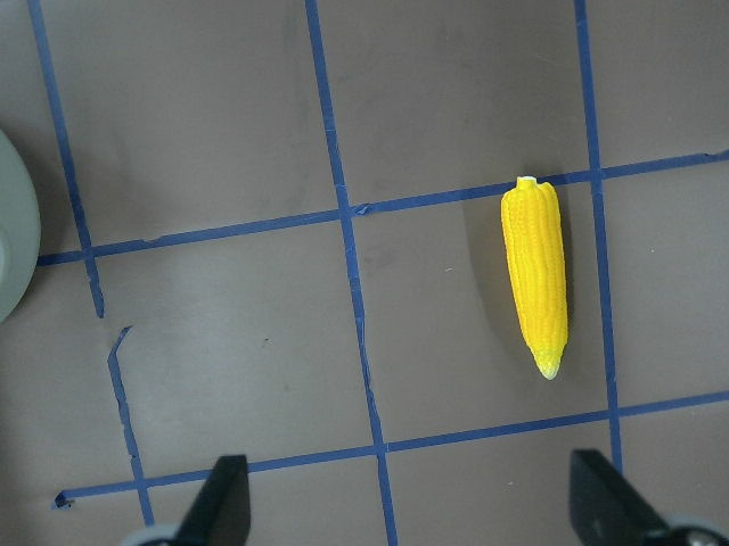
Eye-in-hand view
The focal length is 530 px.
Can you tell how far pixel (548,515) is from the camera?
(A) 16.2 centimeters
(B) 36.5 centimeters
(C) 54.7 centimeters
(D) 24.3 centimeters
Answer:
(C)
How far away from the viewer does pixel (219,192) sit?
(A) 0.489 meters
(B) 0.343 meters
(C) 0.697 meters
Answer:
(A)
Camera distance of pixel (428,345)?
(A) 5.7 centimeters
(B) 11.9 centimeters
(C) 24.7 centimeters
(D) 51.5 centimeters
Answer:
(D)
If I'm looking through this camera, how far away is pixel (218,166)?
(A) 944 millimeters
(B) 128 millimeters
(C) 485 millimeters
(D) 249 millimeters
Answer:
(C)
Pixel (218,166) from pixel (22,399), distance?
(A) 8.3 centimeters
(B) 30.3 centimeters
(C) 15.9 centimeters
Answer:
(B)
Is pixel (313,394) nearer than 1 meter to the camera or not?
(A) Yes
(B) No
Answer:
(A)
